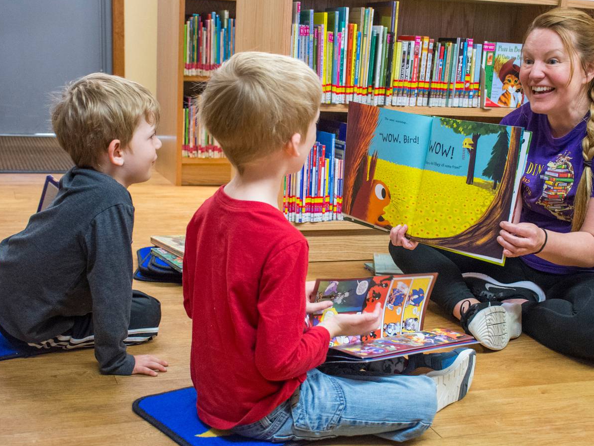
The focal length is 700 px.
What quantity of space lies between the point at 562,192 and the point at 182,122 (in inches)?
89.3

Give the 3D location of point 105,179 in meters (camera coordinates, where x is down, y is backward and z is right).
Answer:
(-0.09, -1.39, -0.38)

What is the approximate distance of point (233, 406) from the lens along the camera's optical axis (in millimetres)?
1142

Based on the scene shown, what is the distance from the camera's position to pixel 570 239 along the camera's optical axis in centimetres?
159

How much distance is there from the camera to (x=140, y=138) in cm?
143

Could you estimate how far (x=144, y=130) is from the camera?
144 centimetres

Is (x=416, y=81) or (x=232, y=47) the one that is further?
(x=232, y=47)

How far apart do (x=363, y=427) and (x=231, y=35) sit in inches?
106

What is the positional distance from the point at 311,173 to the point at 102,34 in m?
2.41

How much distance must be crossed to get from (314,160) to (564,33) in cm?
93

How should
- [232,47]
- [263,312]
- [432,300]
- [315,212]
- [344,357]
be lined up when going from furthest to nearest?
[232,47] → [315,212] → [432,300] → [344,357] → [263,312]

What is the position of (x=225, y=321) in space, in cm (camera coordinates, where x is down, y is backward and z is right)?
(15, -109, -11)

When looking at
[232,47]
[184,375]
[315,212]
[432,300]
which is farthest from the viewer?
[232,47]

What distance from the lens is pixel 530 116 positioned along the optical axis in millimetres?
1852

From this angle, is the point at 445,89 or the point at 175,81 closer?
the point at 445,89

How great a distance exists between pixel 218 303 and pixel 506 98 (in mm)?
1774

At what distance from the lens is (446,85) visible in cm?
246

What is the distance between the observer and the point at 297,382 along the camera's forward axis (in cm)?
113

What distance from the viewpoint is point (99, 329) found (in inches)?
54.5

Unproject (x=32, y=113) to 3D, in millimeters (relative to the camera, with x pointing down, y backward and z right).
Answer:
(-654, -4227, -1589)

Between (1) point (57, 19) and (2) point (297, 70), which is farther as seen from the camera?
(1) point (57, 19)

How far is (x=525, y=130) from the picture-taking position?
153 cm

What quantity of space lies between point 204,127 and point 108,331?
1.65 feet
